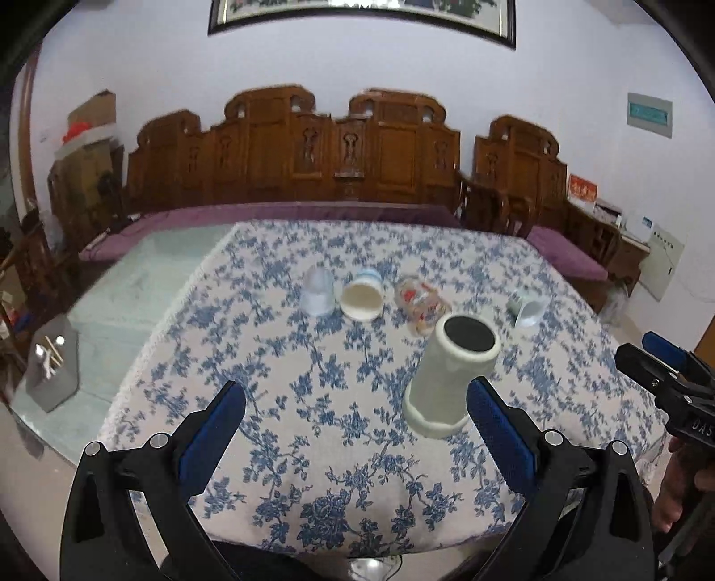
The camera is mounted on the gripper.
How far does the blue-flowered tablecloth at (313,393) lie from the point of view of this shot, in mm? 338
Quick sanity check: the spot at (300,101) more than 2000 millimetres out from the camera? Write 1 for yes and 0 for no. 0
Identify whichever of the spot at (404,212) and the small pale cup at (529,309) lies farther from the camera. spot at (404,212)
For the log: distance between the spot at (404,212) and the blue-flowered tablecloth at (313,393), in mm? 1137
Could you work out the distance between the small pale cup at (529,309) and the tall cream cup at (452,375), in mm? 326
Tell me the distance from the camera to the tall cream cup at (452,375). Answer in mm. 238
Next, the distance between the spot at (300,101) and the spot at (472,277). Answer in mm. 1315
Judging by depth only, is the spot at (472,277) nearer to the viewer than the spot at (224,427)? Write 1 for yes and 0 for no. 0
